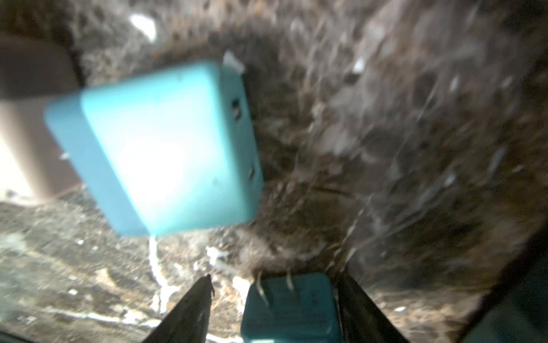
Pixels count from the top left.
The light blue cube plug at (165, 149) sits 7.9 cm from the gripper's fingertips.
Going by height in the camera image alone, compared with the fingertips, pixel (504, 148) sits higher.
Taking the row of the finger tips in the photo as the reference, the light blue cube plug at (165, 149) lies above it.
